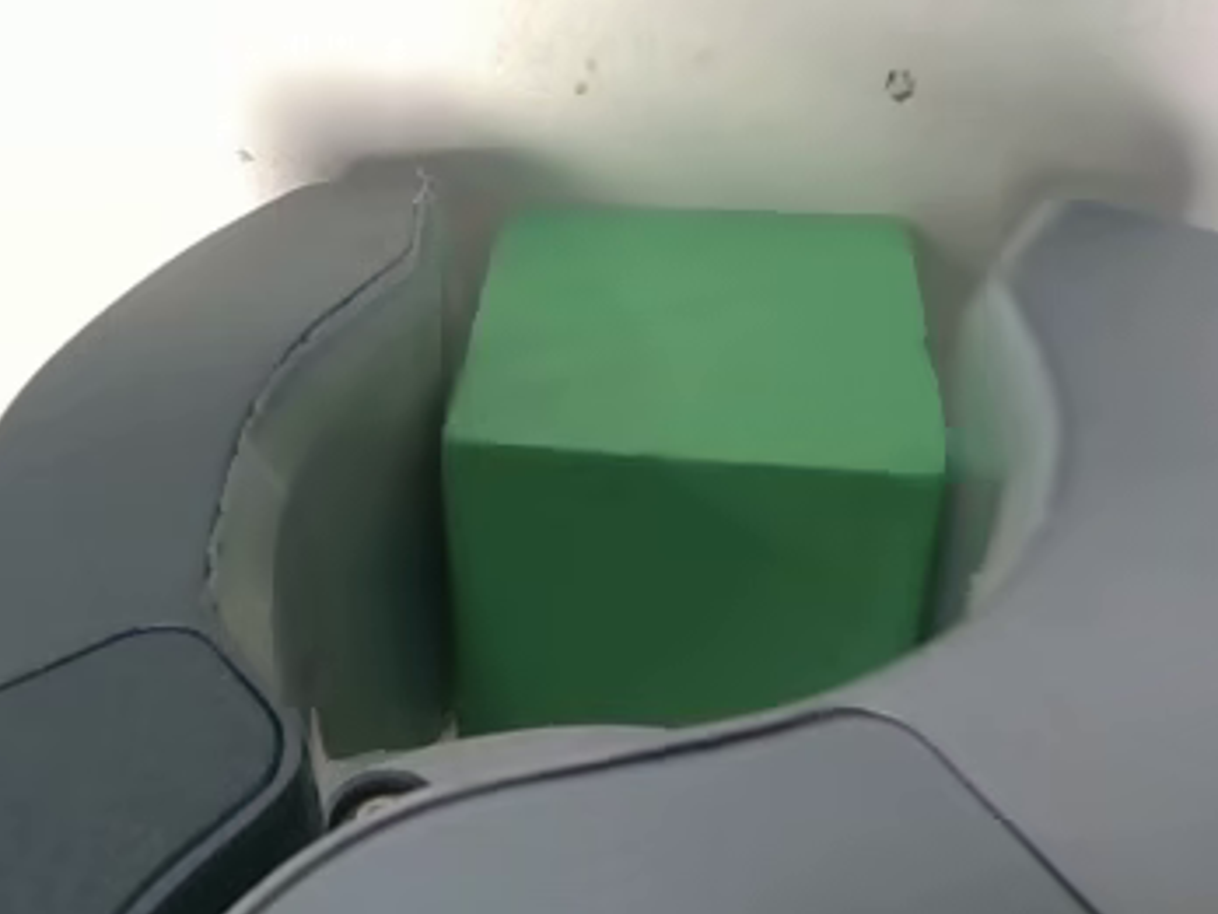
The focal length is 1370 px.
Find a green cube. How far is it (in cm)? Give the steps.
Location: (694, 446)
Edge pixels: (446, 471), (943, 471)
Apparent size = 943 - 446 = 497 px
True size ≈ 3.8 cm
Distance = focal length · true size / apparent size = 1370 · 3.8 / 497 = 10.5 cm
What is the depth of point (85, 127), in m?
0.147
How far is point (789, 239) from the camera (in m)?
0.130
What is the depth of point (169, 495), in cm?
8.4
